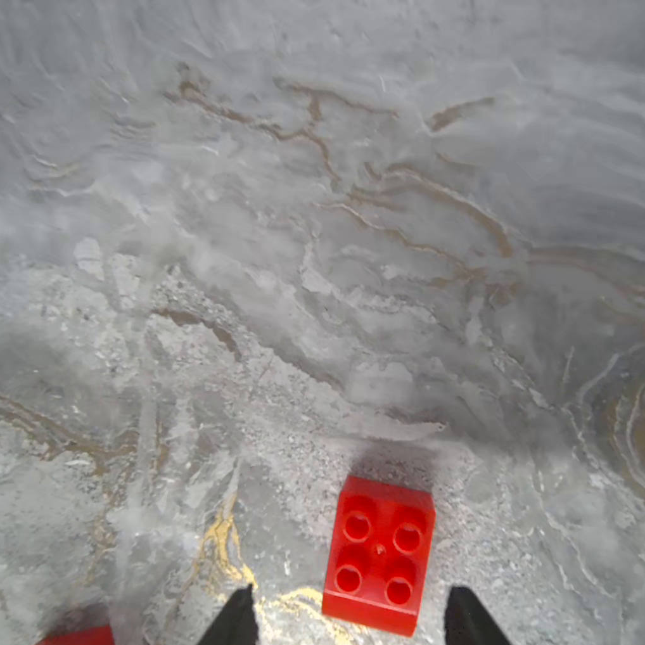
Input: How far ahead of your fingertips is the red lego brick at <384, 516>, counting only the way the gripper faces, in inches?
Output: 1.7 inches
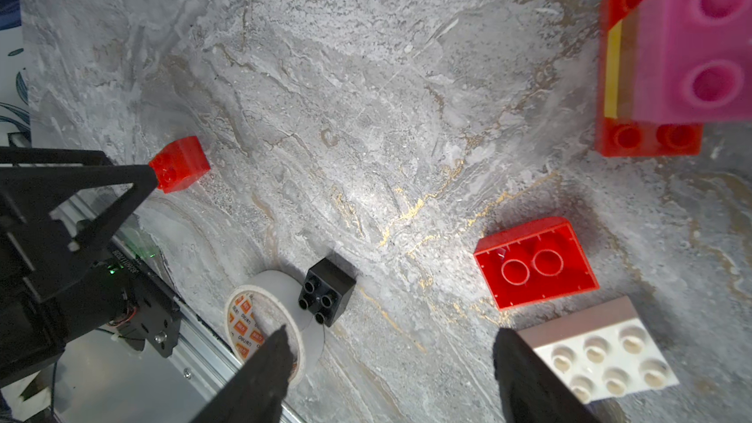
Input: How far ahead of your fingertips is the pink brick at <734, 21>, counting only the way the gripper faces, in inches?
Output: 0.3 inches
